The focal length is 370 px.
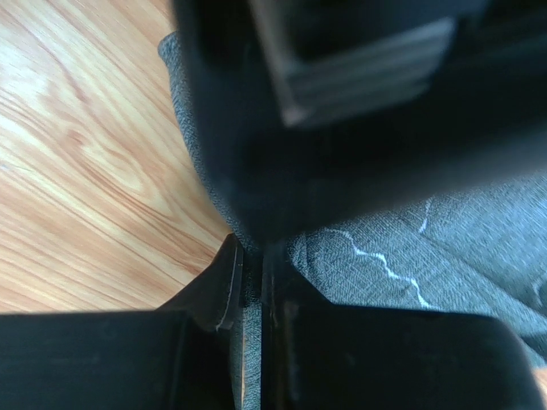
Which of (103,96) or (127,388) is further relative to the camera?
(103,96)

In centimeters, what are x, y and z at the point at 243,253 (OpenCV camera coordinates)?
(-1.1, 1.7, 13.0)

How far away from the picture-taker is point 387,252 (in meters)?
0.18

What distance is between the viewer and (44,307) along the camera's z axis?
0.438 ft

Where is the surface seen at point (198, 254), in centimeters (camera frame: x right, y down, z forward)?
(-3.1, 2.0, 14.8)

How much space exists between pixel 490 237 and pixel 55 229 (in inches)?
8.01

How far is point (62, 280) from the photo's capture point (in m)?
0.13

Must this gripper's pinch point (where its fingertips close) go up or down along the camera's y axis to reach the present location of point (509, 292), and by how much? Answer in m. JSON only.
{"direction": "down", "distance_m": 0.034}

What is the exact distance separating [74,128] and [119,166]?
0.062ft

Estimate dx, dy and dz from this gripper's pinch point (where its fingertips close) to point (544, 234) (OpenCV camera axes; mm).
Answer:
(157, 0, 58)

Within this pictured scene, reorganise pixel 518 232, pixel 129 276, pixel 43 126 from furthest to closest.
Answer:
pixel 518 232 > pixel 129 276 > pixel 43 126

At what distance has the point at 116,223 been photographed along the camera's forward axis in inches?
5.23

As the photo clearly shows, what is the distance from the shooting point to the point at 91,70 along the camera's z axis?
4.53 inches

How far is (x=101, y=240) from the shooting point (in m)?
0.13

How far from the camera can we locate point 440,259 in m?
0.19

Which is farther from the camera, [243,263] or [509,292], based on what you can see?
[509,292]

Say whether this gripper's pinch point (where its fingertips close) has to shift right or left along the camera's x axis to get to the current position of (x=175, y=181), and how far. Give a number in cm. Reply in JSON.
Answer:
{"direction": "left", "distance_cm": 2.7}

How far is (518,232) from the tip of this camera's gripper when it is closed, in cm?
14.8

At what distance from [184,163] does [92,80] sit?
1.62 inches

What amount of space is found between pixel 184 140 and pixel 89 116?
3.2 cm

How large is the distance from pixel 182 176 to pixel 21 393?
0.11 m

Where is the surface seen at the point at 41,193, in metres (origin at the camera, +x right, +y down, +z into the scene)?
(-0.080, -0.004, 0.121)

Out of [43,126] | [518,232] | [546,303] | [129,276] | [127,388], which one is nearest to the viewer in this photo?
[127,388]

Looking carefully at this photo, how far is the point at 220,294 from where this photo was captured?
0.288ft

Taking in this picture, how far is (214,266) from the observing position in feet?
0.35

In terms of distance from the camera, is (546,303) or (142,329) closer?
(142,329)
